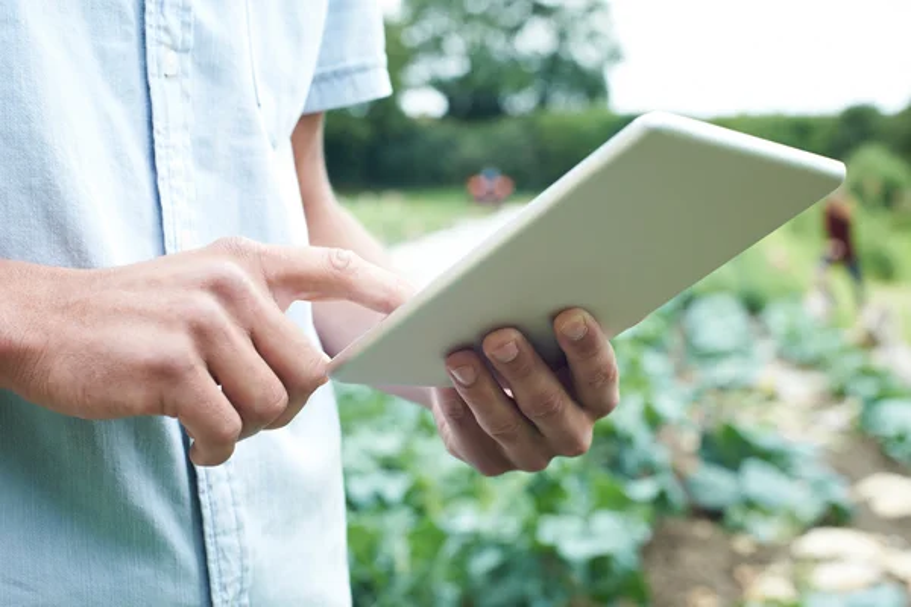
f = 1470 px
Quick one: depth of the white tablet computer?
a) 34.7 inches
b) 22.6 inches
b
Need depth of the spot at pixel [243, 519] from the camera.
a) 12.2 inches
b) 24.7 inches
b
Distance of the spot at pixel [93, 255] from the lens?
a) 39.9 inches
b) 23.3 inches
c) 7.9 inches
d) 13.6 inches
b
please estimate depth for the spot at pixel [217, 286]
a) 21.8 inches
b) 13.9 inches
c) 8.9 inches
a
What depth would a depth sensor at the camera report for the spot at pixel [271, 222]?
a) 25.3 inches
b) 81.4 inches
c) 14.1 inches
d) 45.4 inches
a
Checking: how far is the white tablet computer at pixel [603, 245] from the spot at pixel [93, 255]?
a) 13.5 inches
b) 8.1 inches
b
